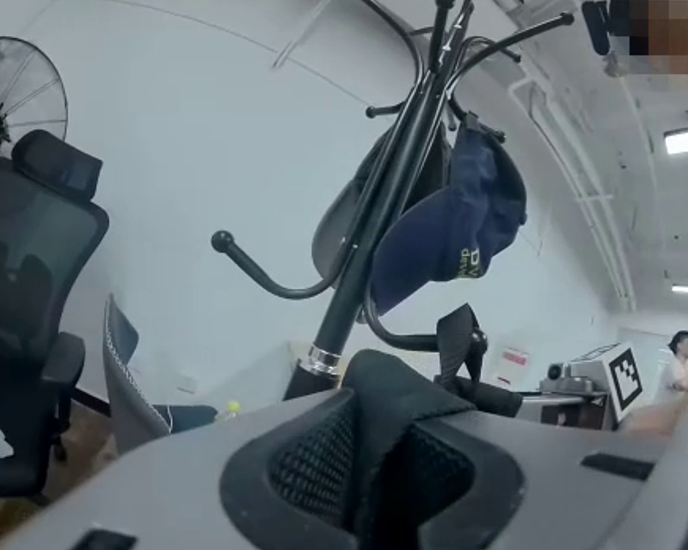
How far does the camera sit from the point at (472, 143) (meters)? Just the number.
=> 0.246
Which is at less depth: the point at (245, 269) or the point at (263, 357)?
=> point at (245, 269)
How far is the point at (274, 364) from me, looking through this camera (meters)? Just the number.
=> 1.136
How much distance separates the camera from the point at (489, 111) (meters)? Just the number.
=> 1.723
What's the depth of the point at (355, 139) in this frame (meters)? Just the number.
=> 1.262
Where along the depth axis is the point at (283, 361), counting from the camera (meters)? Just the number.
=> 1.154
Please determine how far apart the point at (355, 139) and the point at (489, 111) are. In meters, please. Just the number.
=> 1.552
